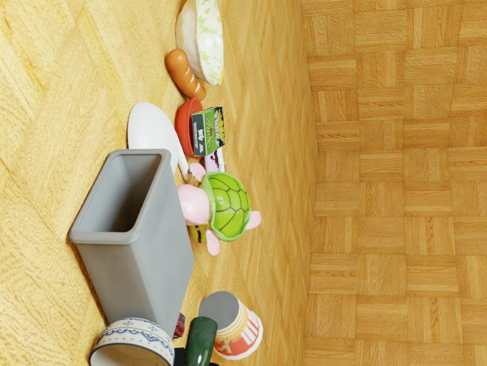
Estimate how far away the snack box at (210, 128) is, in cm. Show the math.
Edge pixels: (207, 108), (207, 155)
True span ≈ 9.3 cm
Span in pixels = 155 − 108 = 47 px
Focal length ≈ 630 px
Distance from the camera = focal length × true span ÷ span in pixels = 630 × 9.3 ÷ 47 = 124.7 cm
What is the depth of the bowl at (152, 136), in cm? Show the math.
Edge pixels: (135, 103), (173, 172)
True span ≈ 12.8 cm
Span in pixels = √((173 − 135)² + (172 − 103)²) = 79 px
Distance from the camera = focal length × true span ÷ span in pixels = 630 × 12.8 ÷ 79 = 102.1 cm
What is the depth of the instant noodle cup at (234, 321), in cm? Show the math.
Edge pixels: (216, 291), (248, 356)
True span ≈ 15.9 cm
Span in pixels = √((248 − 216)² + (356 − 291)²) = 72 px
Distance from the camera = focal length × true span ÷ span in pixels = 630 × 15.9 ÷ 72 = 139.1 cm
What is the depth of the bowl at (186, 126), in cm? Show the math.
Edge pixels: (193, 97), (187, 156)
True span ≈ 11.7 cm
Span in pixels = √((193 − 187)² + (156 − 97)²) = 59 px
Distance from the camera = focal length × true span ÷ span in pixels = 630 × 11.7 ÷ 59 = 124.9 cm
